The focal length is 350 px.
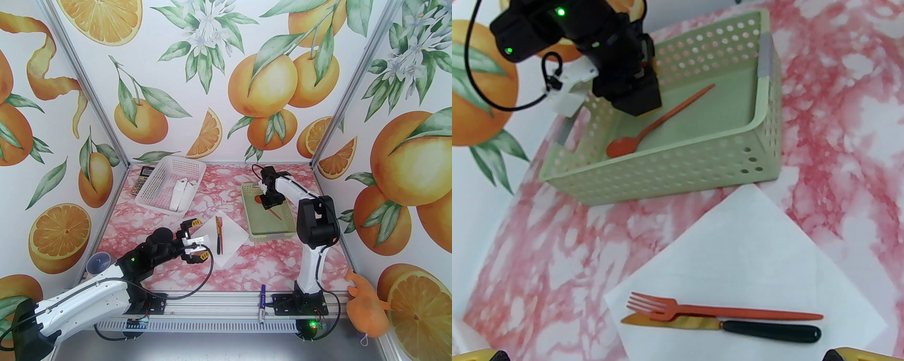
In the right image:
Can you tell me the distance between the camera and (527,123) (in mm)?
699

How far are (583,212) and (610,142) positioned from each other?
0.110 m

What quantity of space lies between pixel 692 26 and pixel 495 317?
24.29 inches

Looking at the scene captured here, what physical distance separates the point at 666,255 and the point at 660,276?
23 millimetres

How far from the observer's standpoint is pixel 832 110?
0.348 metres

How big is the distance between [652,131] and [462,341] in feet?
1.190

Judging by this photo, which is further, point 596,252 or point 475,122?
point 475,122

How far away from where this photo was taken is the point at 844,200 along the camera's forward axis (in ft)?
0.939

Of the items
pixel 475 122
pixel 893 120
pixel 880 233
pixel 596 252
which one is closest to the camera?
pixel 880 233

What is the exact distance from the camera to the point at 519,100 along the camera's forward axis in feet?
2.235

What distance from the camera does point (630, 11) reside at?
747 mm

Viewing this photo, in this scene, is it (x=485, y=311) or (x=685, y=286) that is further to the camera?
(x=485, y=311)

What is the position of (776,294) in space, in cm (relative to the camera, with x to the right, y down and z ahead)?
(8.2, 9.1, 27.1)

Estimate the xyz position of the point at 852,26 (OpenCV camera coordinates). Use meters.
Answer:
(0.243, -0.217, 0.408)

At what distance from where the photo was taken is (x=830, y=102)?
35.6 cm

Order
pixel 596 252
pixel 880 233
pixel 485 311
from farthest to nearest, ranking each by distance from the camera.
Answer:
pixel 485 311 > pixel 596 252 > pixel 880 233

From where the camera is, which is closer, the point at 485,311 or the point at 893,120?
the point at 893,120

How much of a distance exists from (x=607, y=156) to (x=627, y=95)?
5.73 inches

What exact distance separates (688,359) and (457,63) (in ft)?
2.132

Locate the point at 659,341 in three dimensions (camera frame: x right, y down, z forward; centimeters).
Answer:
(-1.5, 14.6, 29.9)

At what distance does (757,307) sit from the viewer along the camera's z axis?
27.2cm

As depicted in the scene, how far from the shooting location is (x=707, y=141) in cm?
29.8

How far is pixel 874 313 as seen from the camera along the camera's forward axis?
0.716ft
